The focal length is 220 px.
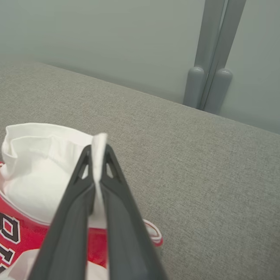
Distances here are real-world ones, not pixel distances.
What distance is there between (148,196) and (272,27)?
42.7 centimetres

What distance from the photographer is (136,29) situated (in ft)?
1.823

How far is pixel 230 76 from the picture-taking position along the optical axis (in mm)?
563

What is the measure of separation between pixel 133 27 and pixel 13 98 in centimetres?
36.8

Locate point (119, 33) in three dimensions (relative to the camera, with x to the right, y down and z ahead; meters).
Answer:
(-0.053, -0.292, 0.581)

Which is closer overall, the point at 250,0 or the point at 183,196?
the point at 183,196

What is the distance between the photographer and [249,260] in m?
0.217

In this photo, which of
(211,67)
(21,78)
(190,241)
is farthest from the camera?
(211,67)

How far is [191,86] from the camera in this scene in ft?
1.977

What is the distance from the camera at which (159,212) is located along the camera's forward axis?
0.235 meters

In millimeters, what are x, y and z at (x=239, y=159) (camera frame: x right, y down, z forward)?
(114, 22, 285)

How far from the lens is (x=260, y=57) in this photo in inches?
20.16

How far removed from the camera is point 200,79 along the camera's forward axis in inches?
22.83

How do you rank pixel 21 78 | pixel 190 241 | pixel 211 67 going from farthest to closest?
pixel 211 67 > pixel 21 78 > pixel 190 241

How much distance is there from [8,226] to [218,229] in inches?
8.34

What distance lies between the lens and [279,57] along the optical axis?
1.632ft

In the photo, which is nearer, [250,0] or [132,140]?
[132,140]

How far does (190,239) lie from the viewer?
222 mm

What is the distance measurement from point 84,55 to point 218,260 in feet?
2.156

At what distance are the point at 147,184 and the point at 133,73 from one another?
1.613 ft

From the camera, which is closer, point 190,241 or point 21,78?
point 190,241

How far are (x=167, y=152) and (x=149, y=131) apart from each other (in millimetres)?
39

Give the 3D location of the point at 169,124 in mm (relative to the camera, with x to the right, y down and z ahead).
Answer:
(39, -22, 312)
